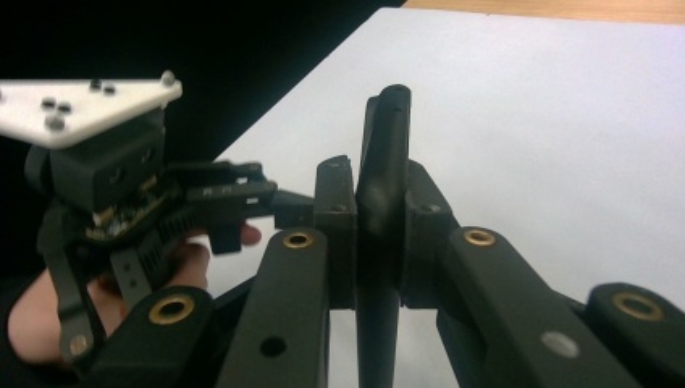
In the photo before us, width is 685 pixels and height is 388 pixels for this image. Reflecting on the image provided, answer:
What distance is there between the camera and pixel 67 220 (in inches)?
5.99

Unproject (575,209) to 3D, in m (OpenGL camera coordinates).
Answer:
(0.164, -0.011, -0.245)

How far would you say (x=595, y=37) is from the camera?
0.33 metres

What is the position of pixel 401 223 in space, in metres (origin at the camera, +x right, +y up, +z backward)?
(0.014, -0.007, -0.085)

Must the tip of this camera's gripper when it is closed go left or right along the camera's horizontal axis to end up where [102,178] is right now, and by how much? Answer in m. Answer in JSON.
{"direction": "left", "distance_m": 0.107}

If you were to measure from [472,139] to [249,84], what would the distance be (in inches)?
27.83

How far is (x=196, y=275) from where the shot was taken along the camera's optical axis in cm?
21.2

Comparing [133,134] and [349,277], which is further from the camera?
[133,134]

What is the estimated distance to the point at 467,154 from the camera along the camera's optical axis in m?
0.32

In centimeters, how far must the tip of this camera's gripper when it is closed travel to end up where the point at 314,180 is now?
28.0

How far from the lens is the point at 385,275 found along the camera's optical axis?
0.286 feet

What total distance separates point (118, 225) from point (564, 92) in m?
0.35

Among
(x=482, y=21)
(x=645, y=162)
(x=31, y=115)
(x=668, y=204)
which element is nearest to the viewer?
(x=31, y=115)

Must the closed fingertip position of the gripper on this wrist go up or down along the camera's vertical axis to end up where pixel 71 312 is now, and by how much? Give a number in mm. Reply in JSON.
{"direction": "down", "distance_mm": 37}

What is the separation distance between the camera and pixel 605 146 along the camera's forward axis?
0.26 metres

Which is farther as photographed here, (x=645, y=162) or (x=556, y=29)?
(x=556, y=29)

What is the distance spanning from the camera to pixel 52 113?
0.14 meters

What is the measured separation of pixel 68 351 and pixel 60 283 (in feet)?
0.10

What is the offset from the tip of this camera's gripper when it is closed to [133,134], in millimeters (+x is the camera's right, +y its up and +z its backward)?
(-100, 32, -40)

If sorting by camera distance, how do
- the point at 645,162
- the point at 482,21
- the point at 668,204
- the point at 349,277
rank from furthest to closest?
the point at 482,21, the point at 645,162, the point at 668,204, the point at 349,277

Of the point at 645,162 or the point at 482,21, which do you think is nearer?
the point at 645,162

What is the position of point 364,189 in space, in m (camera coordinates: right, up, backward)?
(0.006, 0.001, -0.088)

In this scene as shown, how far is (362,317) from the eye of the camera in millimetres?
96

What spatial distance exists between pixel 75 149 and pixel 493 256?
0.15 metres

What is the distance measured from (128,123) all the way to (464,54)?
14.38 inches

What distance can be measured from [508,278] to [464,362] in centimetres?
1.9

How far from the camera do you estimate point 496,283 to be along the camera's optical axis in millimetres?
61
